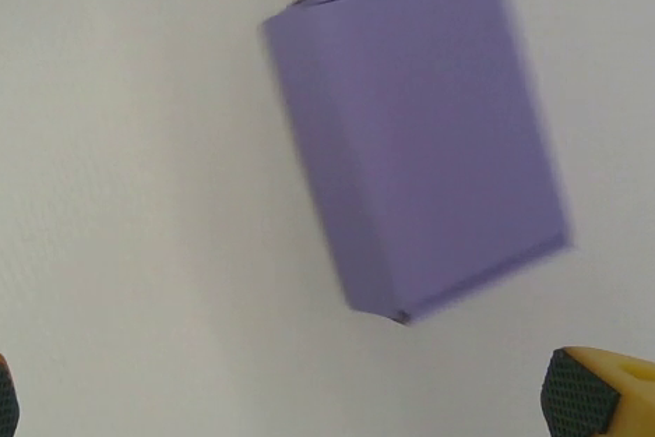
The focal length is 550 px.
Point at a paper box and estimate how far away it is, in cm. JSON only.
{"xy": [422, 137], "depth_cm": 21.9}
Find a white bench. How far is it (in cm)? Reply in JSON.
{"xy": [38, 46], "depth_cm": 22.9}
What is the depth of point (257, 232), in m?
0.261
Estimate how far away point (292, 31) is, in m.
0.233
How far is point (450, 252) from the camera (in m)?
0.223
